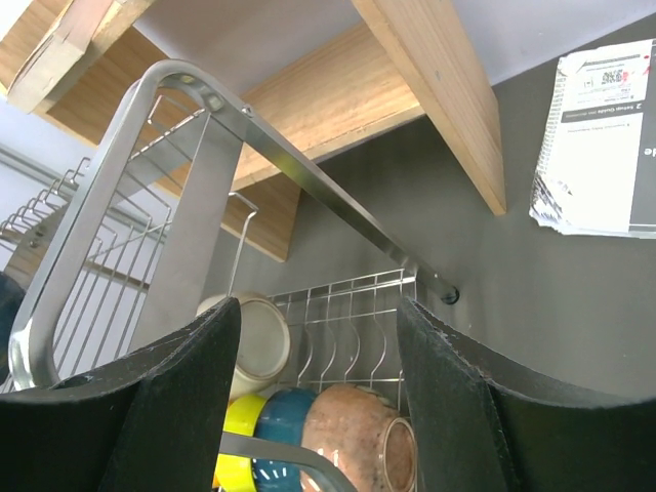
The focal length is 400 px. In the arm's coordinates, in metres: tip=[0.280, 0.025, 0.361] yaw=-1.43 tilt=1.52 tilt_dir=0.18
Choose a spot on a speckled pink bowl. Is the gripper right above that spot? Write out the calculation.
Speckled pink bowl: at (354, 427)
Spot straight below the gripper: (542, 446)
Error right in the image ≈ -0.115 m
Error up in the image ≈ 0.006 m
Image right, in the arm's axes = (cos(yaw), sin(yaw)) = (cos(-1.43), sin(-1.43)) = (0.140, -0.990)
Image up, in the arm's axes = (-sin(yaw), cos(yaw)) = (0.990, 0.140)
Move = error right × image right + error up × image up = -0.115 × (0.140, -0.990) + 0.006 × (0.990, 0.140) = (-0.010, 0.115) m
Goal = tip + move = (0.280, 0.025) + (-0.010, 0.115) = (0.270, 0.140) m
Length of the move = √((-0.010)² + 0.115²) = 0.115 m
Lined up (within 0.02 m)? 0.115 ≥ 0.02, so no
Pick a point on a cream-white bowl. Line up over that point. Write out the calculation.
Cream-white bowl: at (264, 340)
Spot straight below the gripper: (542, 446)
Error right in the image ≈ -0.278 m
Error up in the image ≈ 0.143 m
Image right, in the arm's axes = (cos(yaw), sin(yaw)) = (cos(-1.43), sin(-1.43)) = (0.140, -0.990)
Image up, in the arm's axes = (-sin(yaw), cos(yaw)) = (0.990, 0.140)
Move = error right × image right + error up × image up = -0.278 × (0.140, -0.990) + 0.143 × (0.990, 0.140) = (0.103, 0.295) m
Goal = tip + move = (0.280, 0.025) + (0.103, 0.295) = (0.383, 0.320) m
Length of the move = √(0.103² + 0.295²) = 0.312 m
Lined up to begin with (within 0.02 m)? 0.312 ≥ 0.02, so no
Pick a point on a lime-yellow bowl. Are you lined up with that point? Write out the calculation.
Lime-yellow bowl: at (233, 472)
Spot straight below the gripper: (542, 446)
Error right in the image ≈ -0.287 m
Error up in the image ≈ -0.012 m
Image right, in the arm's axes = (cos(yaw), sin(yaw)) = (cos(-1.43), sin(-1.43)) = (0.140, -0.990)
Image up, in the arm's axes = (-sin(yaw), cos(yaw)) = (0.990, 0.140)
Move = error right × image right + error up × image up = -0.287 × (0.140, -0.990) + (-0.012) × (0.990, 0.140) = (-0.052, 0.282) m
Goal = tip + move = (0.280, 0.025) + (-0.052, 0.282) = (0.228, 0.307) m
Length of the move = √((-0.052)² + 0.282²) = 0.287 m
Lined up (within 0.02 m)? 0.287 ≥ 0.02, so no
